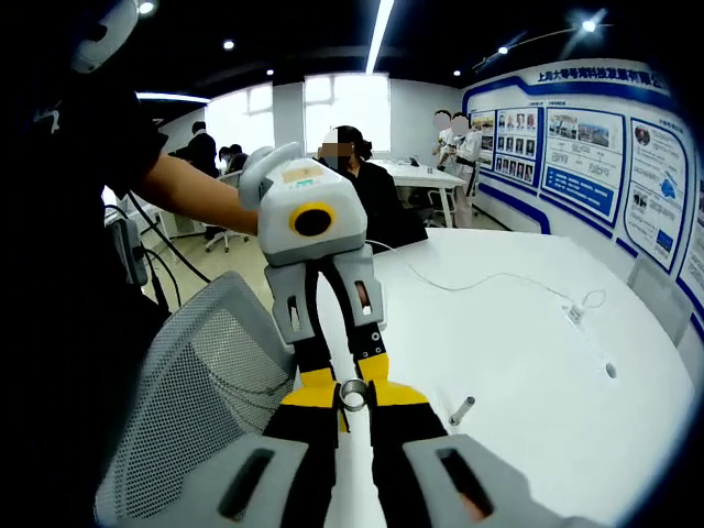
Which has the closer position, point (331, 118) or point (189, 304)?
point (189, 304)

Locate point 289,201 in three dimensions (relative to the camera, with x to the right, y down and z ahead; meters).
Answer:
(-0.037, -0.040, 0.123)

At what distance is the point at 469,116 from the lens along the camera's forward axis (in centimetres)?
328.9

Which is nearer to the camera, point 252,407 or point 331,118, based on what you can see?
point 252,407

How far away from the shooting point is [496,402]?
24.4cm

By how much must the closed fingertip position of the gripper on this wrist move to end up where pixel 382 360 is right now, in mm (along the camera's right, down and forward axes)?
(13, -3, 21)

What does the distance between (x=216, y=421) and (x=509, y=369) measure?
0.419m

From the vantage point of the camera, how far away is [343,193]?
0.132 metres

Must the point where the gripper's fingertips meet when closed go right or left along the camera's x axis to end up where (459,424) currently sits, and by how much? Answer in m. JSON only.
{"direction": "right", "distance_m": 0.128}

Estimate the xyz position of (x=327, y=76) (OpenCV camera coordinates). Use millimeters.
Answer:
(-552, -3775, 3254)

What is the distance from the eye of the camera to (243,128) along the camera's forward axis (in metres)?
3.675

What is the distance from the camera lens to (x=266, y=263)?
2.230 meters

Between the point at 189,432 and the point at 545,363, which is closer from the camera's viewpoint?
the point at 189,432

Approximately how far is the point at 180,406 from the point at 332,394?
20.8 cm

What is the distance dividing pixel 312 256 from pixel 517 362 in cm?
36.4

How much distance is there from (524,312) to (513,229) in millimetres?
3112

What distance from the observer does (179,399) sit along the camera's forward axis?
0.536 feet

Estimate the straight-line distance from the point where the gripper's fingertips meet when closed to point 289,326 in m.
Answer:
0.063

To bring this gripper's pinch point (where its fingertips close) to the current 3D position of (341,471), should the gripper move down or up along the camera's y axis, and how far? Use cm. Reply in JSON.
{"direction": "down", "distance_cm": 16.0}

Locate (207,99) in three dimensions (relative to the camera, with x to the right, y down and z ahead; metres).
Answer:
(-3.207, -3.737, 3.156)

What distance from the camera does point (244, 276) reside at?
2.018 metres

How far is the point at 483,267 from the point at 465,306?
19.3cm

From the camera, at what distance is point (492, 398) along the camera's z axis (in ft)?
0.822

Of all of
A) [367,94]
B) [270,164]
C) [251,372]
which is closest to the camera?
[270,164]

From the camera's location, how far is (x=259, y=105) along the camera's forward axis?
346.7 centimetres

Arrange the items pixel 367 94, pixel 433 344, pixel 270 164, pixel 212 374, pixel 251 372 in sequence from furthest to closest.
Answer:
1. pixel 367 94
2. pixel 433 344
3. pixel 251 372
4. pixel 212 374
5. pixel 270 164

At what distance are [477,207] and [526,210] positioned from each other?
1.422 meters
